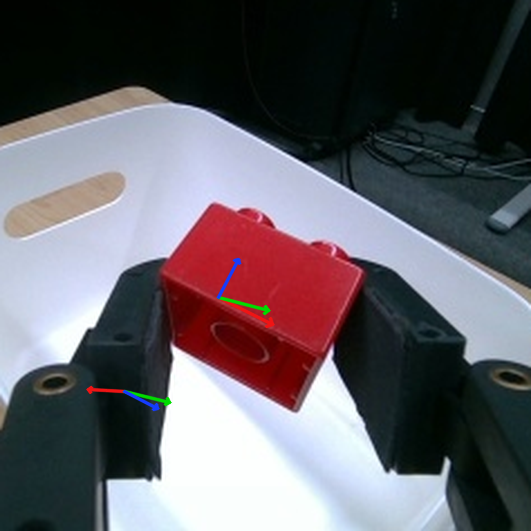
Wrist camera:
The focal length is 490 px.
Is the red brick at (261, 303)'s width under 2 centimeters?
no
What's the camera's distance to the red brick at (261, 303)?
8.6 centimeters
